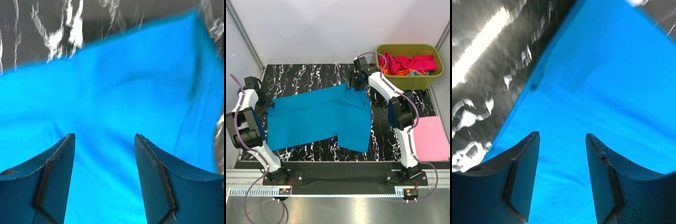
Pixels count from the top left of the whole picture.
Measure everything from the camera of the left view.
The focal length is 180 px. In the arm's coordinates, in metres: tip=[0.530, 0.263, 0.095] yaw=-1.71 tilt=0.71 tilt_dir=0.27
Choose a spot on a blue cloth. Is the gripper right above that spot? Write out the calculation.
Blue cloth: at (109, 93)
Spot straight below the gripper: (125, 116)
Error right in the picture ~ -0.020 m
Error up in the picture ~ 0.026 m
Picture right, in the arm's axes = (cos(yaw), sin(yaw)) = (cos(-1.71), sin(-1.71)) = (-0.139, -0.990)
Picture up, in the arm's axes = (-sin(yaw), cos(yaw)) = (0.990, -0.139)
Move = error right * picture right + error up * picture up = -0.020 * (-0.139, -0.990) + 0.026 * (0.990, -0.139) = (0.029, 0.016) m
New position = tip + move = (0.530, 0.263) + (0.029, 0.016) = (0.559, 0.279) m
Distance to move = sqrt(0.029**2 + 0.016**2) = 0.033 m
Lined up (within 0.02 m)? 0.033 >= 0.02, so no
